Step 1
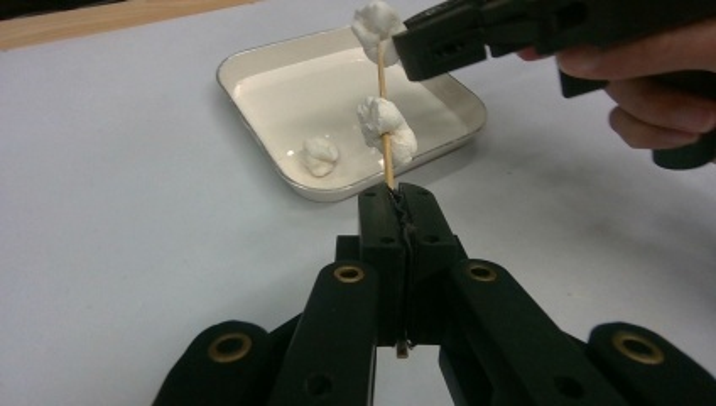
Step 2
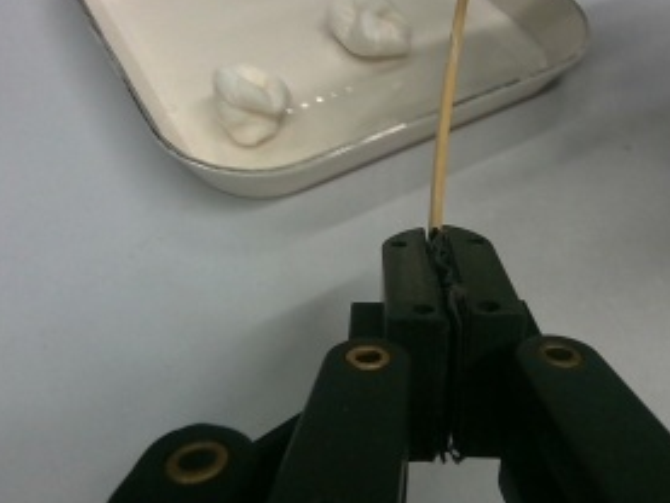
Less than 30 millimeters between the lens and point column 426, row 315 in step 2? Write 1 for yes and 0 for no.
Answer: 0
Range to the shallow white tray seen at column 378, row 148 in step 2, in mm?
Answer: Approximately 151 millimeters.
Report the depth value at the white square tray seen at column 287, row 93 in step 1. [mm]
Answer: Approximately 271 millimeters.
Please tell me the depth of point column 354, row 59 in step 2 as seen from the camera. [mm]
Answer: Approximately 186 millimeters.
